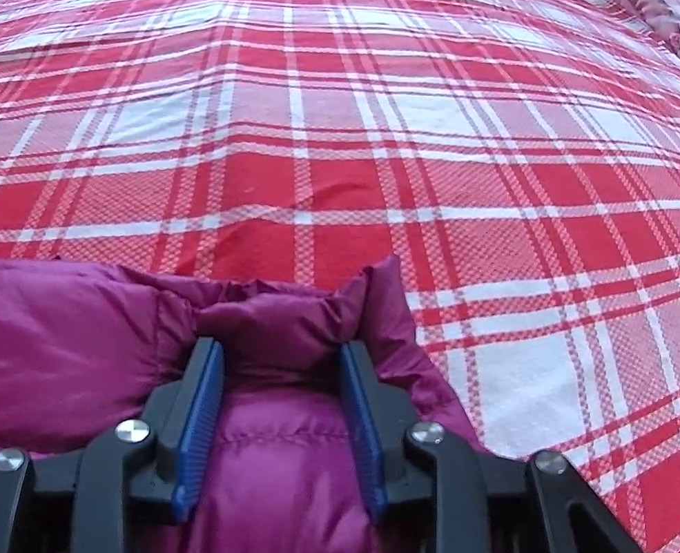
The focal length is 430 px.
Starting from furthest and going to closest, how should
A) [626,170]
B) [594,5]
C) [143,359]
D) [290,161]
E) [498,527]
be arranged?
1. [594,5]
2. [626,170]
3. [290,161]
4. [143,359]
5. [498,527]

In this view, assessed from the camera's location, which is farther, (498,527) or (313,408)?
(313,408)

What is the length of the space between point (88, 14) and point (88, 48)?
0.388 feet

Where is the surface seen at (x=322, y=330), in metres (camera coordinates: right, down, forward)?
(-0.005, 0.015, 0.119)

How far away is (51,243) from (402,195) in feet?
0.50

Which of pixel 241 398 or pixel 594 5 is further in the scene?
pixel 594 5

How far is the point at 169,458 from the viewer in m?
0.07

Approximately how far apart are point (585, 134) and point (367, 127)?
0.16 meters

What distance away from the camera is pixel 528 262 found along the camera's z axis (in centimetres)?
17.0

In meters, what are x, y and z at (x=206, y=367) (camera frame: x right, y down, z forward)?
(-0.032, 0.023, 0.099)

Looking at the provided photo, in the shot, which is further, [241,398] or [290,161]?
[290,161]

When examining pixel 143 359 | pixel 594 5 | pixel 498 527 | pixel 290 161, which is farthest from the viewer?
pixel 594 5

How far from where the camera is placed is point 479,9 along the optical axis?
40.7cm

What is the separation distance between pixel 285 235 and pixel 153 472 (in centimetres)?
10.8

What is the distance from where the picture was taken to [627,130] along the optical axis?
26.2 centimetres

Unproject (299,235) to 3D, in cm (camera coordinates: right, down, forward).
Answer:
(-1.5, -1.6, 16.2)

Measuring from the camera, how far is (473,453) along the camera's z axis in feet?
0.24

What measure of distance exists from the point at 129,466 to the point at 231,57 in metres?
0.26

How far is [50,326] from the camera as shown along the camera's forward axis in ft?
0.33

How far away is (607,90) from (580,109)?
0.284 ft

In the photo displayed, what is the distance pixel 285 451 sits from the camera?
4.10 inches

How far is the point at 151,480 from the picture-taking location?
0.216ft

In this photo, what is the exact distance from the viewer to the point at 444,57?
288mm
